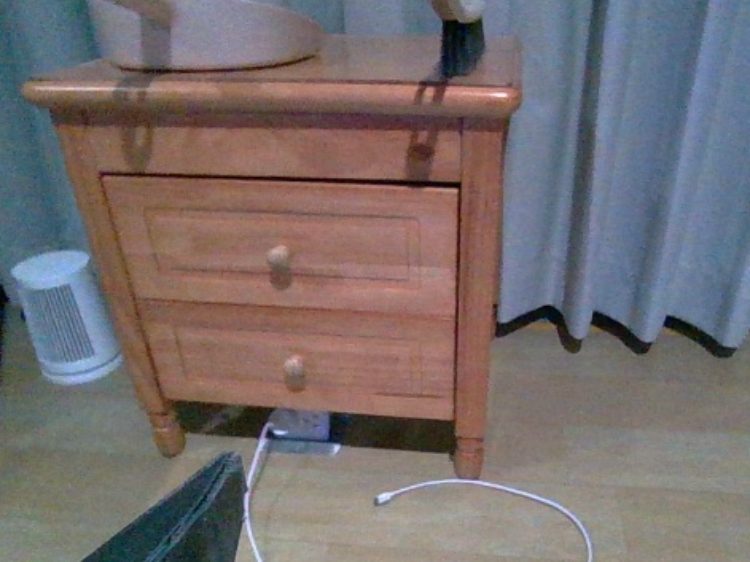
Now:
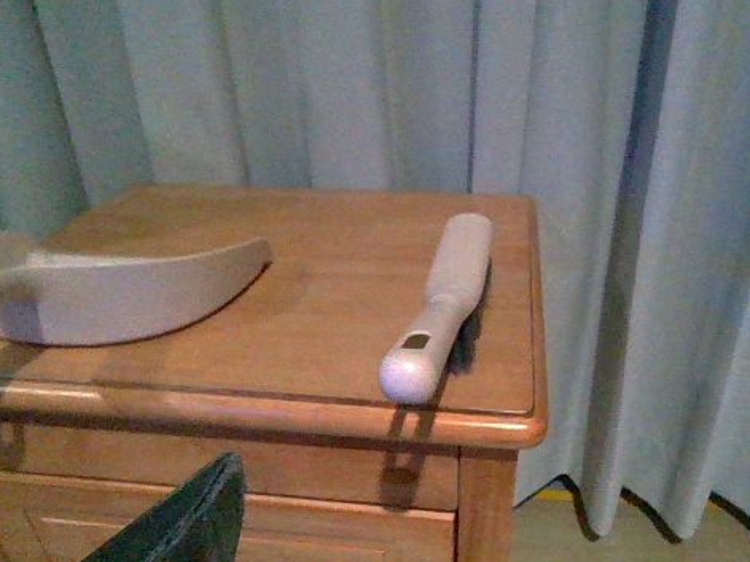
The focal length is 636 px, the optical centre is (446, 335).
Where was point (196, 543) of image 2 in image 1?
on the gripper
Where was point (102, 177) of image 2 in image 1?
hidden
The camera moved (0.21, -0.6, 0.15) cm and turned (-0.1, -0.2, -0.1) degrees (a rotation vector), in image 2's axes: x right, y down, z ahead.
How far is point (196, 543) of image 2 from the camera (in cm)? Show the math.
In image 1: it moves with the camera, so can't triangulate
Depth ≈ 8.4 cm
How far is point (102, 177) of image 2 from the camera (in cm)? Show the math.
In image 1: hidden, so can't triangulate
Depth ≈ 78.4 cm
